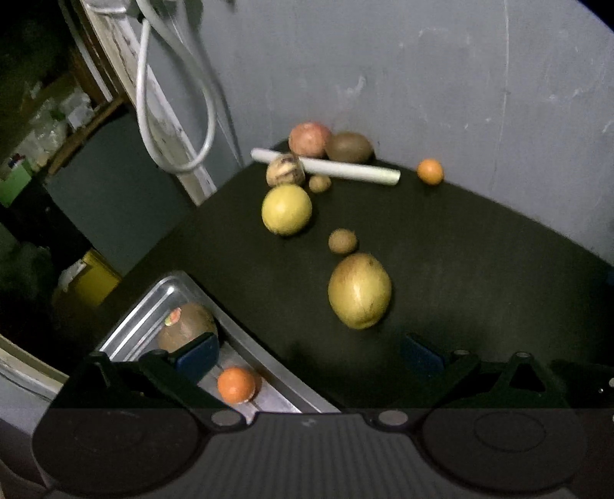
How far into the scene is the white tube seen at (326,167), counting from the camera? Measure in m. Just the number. 0.372
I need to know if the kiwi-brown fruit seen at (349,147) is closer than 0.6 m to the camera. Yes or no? yes
